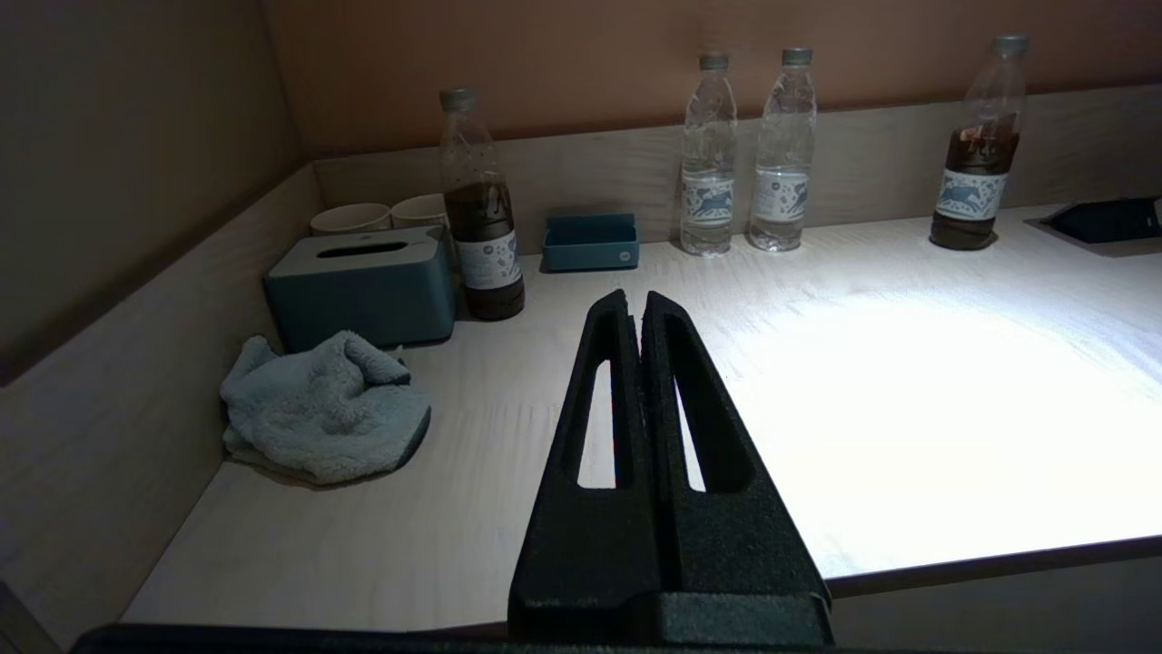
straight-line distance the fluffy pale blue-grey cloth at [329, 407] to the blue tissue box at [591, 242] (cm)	38.6
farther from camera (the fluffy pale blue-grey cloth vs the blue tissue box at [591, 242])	blue tissue box
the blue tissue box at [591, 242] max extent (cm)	11.8
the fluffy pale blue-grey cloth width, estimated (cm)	15.0
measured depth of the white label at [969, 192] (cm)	66.5
